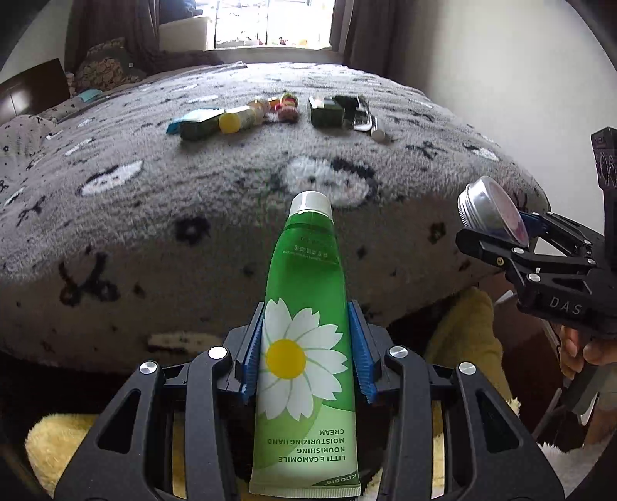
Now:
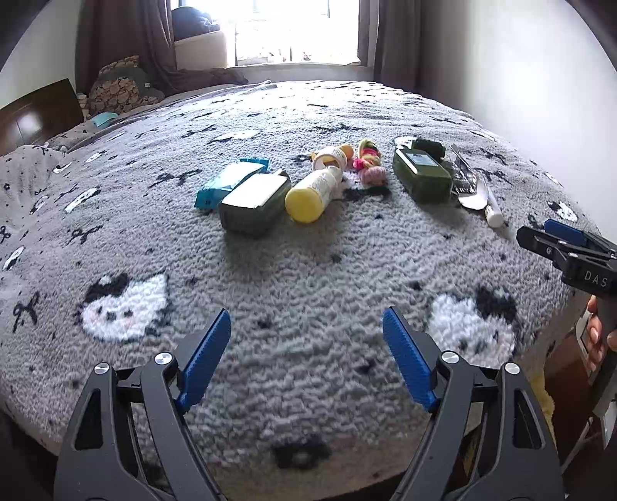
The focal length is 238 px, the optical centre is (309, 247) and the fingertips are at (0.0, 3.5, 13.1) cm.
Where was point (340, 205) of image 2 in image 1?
[257, 127]
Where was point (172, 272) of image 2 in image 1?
[146, 158]
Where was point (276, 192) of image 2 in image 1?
[214, 117]
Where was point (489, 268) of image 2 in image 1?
[353, 152]
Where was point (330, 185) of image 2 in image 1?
[249, 114]
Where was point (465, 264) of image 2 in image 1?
[331, 148]
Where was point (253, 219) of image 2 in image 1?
[198, 128]
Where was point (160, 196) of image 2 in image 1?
[143, 133]
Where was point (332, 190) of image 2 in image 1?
[251, 117]
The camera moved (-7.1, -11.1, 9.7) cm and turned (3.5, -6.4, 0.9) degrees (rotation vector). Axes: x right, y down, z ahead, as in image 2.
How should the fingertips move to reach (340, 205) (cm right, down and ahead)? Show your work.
Same point in image 1: (257, 127)
Lens distortion: too large to triangulate
Depth ≈ 21.7 cm
Right of the camera ≈ 2.9 cm
Down from the camera ≈ -4.0 cm
From the fingertips = (right, down, depth) - fingertips = (2.9, -4.0, 21.7) - (0.0, 3.5, 13.1) = (2.9, -7.5, 8.6) cm
Would the fingertips close on that exact spot? no
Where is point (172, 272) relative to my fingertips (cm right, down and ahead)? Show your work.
Same point in image 1: (146, 158)
Lens distortion: too large to triangulate
Depth ≈ 15.8 cm
Right of the camera ≈ -10.3 cm
Down from the camera ≈ 1.8 cm
From the fingertips = (right, down, depth) - fingertips = (-10.3, 1.8, 15.8) - (0.0, 3.5, 13.1) = (-10.3, -1.7, 2.7) cm
Would the fingertips close on that exact spot? no
